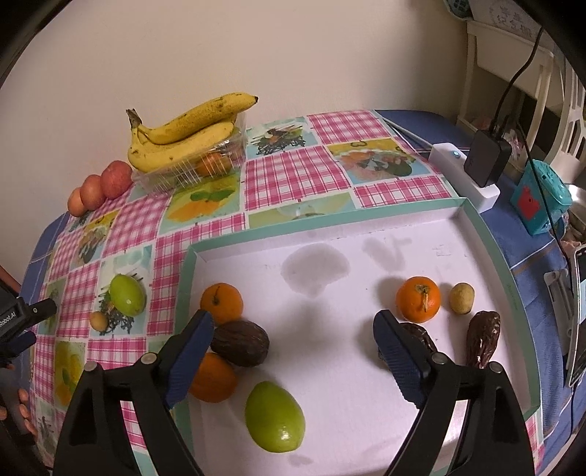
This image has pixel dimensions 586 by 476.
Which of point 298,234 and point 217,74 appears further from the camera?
point 217,74

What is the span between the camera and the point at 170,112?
32.9cm

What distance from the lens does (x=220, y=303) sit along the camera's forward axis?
16.2 cm

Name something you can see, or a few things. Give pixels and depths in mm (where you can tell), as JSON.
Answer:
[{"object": "green mango", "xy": [275, 416], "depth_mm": 109}, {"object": "small tan fruit", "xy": [462, 298], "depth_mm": 139}, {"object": "dark brown wrinkled fruit", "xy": [240, 342], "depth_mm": 143}, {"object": "white tray", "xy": [487, 234]}]

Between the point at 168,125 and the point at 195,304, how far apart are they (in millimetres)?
269

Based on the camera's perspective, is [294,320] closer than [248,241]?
Yes

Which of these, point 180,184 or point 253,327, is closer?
point 253,327

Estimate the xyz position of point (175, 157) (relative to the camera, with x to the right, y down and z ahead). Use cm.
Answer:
(-15.7, -12.8, 25.6)

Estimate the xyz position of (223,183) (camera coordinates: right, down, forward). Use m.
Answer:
(-0.095, -0.093, 0.290)

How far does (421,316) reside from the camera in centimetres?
13.7

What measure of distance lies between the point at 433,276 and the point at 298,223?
5.24 inches

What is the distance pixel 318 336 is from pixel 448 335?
0.362 feet

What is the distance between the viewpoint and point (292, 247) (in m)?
0.21

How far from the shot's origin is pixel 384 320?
92mm

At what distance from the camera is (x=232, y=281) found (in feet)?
0.67

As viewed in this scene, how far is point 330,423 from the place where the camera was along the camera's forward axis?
4.96 inches

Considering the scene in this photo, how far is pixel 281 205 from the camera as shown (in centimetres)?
24.1

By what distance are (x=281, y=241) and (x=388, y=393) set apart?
161 millimetres
